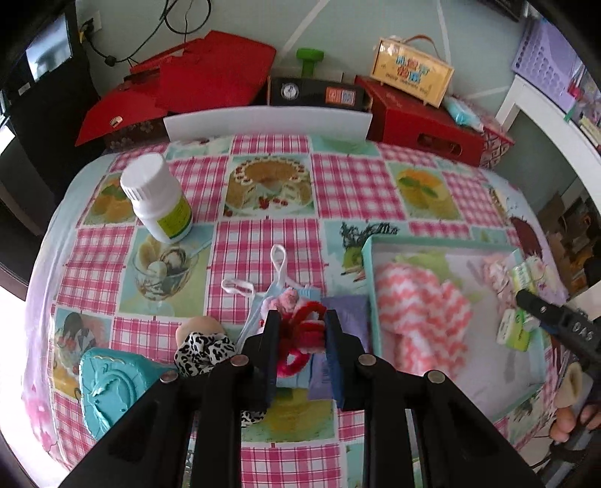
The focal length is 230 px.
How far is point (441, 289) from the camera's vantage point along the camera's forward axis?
200 millimetres

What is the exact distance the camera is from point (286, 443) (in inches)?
6.33

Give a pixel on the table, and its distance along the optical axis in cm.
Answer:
[270, 233], 26.2 cm

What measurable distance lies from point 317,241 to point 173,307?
0.573 ft

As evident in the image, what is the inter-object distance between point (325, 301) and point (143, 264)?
0.214 meters

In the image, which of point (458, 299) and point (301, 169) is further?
point (301, 169)

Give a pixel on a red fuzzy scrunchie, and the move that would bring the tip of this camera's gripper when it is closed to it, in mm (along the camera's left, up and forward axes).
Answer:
(306, 329), offset (-4, 2, -27)

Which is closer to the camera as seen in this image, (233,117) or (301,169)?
(301,169)

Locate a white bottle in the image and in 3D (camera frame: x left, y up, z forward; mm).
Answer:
[157,197], at (133, 57, 182)

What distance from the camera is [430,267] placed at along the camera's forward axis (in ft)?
0.801

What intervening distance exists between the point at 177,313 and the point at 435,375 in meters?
0.227

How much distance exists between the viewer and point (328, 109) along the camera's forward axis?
0.354 meters

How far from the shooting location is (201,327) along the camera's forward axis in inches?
7.55

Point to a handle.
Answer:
(428, 39)

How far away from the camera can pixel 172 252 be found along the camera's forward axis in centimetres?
24.4

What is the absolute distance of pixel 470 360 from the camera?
19.6 centimetres

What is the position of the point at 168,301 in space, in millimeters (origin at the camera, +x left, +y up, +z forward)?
(139, -46, 214)

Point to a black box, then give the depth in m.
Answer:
(316, 92), 0.333 m

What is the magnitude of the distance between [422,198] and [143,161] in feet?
1.200

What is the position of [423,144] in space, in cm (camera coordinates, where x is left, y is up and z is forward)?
(-28.8, 26.4, 43.2)

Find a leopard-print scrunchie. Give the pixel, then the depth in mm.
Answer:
[204,351], 160 mm

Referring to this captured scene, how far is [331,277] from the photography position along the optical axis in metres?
0.240

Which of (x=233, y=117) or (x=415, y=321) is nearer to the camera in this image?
(x=415, y=321)
